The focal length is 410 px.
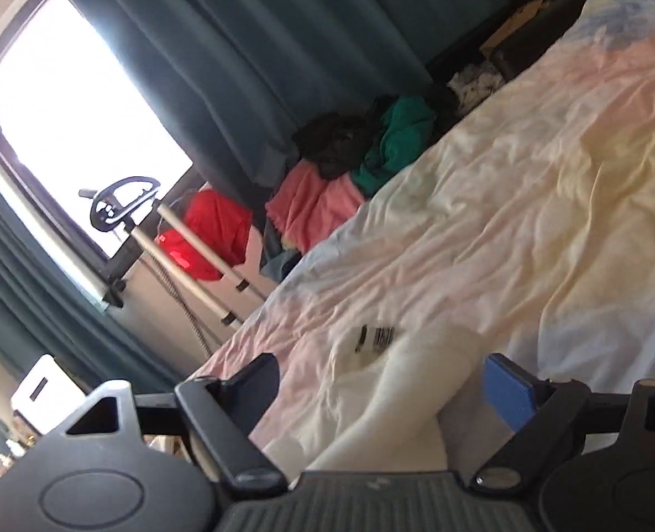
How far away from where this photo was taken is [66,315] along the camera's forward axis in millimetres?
1632

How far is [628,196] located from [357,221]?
0.39 metres

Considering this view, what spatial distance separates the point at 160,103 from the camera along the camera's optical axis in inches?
55.52

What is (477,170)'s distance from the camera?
495mm

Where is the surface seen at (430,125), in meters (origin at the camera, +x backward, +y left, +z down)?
(-1.075, -0.281, -0.394)

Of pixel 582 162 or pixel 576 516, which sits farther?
pixel 582 162

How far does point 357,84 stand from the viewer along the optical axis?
151.1cm

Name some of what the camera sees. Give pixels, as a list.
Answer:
- label (373, 341)

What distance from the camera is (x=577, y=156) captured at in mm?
364

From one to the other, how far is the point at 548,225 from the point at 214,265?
3.836 feet

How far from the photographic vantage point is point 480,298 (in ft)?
1.10

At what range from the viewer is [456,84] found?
4.440 ft

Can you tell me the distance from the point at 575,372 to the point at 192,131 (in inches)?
60.11

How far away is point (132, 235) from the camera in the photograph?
43.56 inches

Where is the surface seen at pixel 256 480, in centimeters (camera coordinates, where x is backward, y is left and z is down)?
(-5.8, 1.2, 3.3)

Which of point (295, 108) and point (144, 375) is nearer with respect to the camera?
point (295, 108)

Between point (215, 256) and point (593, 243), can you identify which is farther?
point (215, 256)

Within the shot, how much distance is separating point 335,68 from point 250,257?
2.626 feet
